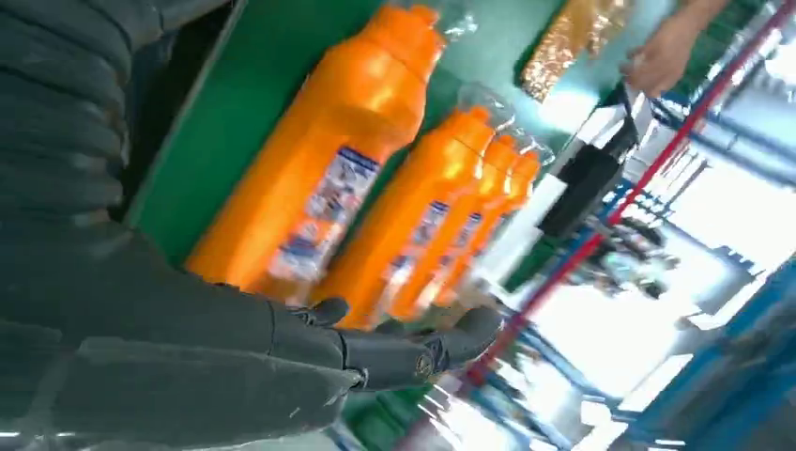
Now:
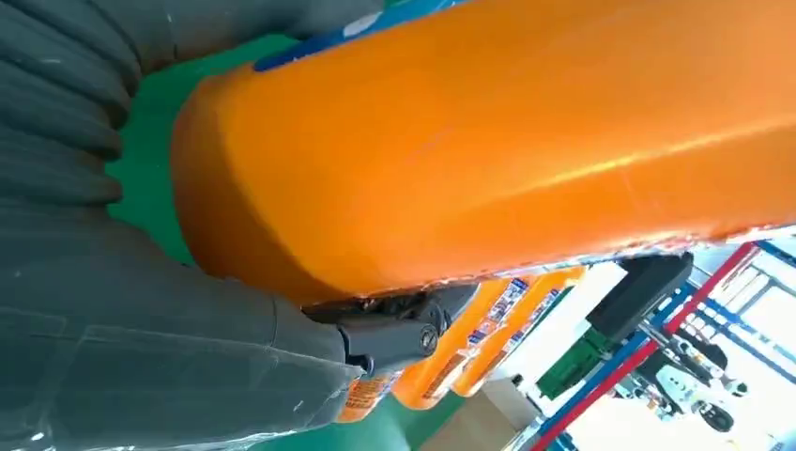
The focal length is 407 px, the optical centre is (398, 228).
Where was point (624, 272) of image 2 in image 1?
[564, 185]
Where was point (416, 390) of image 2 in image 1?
[406, 307]
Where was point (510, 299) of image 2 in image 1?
[471, 230]
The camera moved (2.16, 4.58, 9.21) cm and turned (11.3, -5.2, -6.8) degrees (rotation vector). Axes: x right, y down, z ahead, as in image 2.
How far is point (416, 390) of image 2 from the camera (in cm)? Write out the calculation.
Match in image 1: (406, 307)
Lens distortion: small
Corrected for the turn = (406, 307) rotated by (-11.3, 5.2, 6.8) degrees = (430, 398)
Shift in x = 430 − 416 = 14 px
Pixels from centre = 430 − 398 = 32 px
Depth = (focal length × move right − pixels from centre × move ahead) / shift = (407 × 2.16 − 32 × 9.21) / 14 = (879.12 − 294.72) / 14 = 584.4 / 14 = 41.7 cm
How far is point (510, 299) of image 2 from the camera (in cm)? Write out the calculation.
Match in image 1: (471, 230)
Lens distortion: small
Corrected for the turn = (471, 230) rotated by (-11.3, 5.2, 6.8) degrees = (506, 324)
Shift in y = 324 − 299 = 25 px
Pixels from centre = 324 − 228 = 96 px
Depth = (focal length × move down − pixels from centre × move ahead) / shift = (407 × 4.58 − 96 × 9.21) / 25 = (1864.06 − 884.16) / 25 = 979.9 / 25 = 39.2 cm
